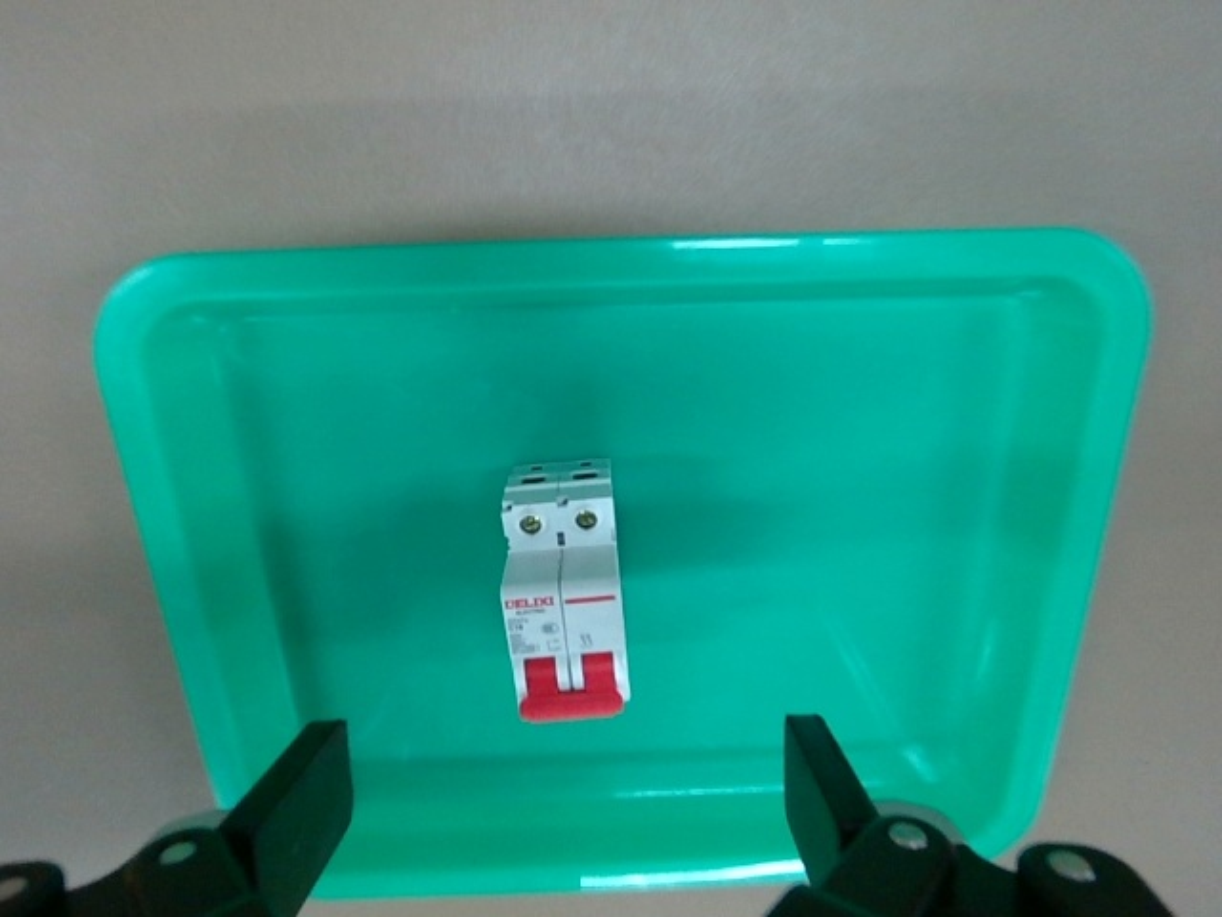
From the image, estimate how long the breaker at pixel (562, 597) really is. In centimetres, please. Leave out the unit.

8.6

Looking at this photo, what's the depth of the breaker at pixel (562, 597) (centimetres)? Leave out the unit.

22.0

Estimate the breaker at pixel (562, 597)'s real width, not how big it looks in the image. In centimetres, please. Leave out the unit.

3.5

